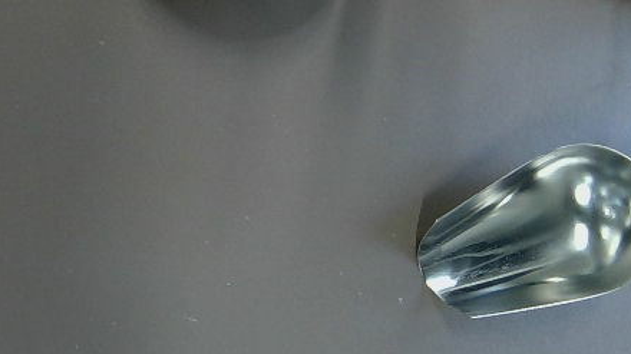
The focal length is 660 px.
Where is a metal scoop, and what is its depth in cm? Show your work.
Location: (565, 230)
Edges: (551, 152), (580, 298)
Size in pixels = √((580 − 551)² + (298 − 152)²) = 149 px
Physical size ≈ 9.5 cm
Depth = focal length × physical size ÷ size in pixels = 660 × 9.5 ÷ 149 = 42.1 cm
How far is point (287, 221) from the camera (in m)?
0.43
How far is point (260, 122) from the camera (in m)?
0.43
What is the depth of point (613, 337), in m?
0.45
